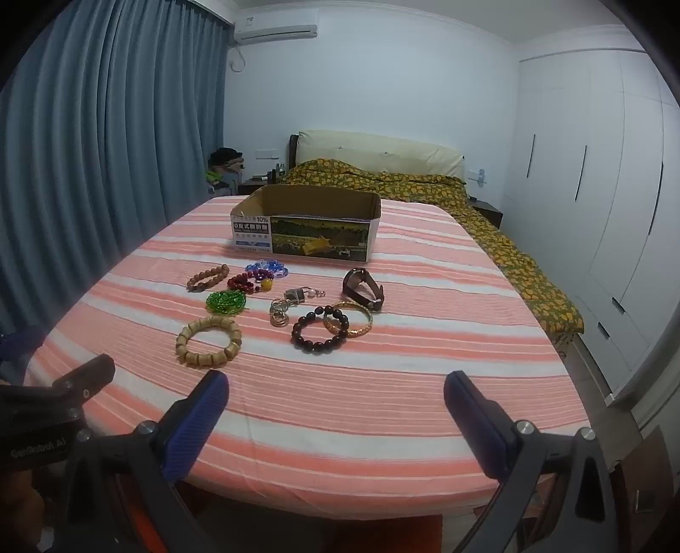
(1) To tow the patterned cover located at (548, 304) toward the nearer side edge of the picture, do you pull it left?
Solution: no
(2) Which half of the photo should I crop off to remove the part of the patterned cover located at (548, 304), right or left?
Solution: right
